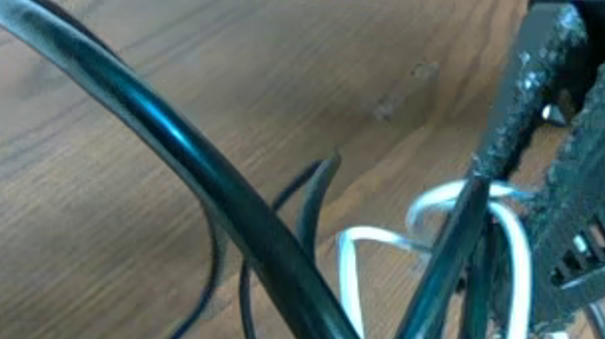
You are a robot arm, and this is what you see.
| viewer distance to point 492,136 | 16.8 cm. |
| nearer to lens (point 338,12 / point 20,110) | Point 20,110. |
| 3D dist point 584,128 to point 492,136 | 2.8 cm. |
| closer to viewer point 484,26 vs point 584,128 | Point 584,128. |
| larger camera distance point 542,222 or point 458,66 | Point 458,66. |
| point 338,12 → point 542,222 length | 45.1 cm. |
